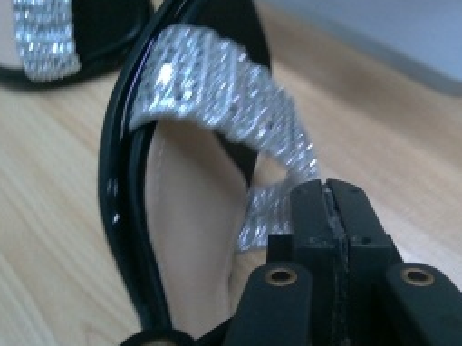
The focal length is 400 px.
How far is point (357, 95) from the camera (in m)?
0.217
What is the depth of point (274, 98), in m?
0.125
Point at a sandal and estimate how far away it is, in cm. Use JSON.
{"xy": [202, 113], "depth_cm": 10.6}
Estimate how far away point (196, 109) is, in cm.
10.5
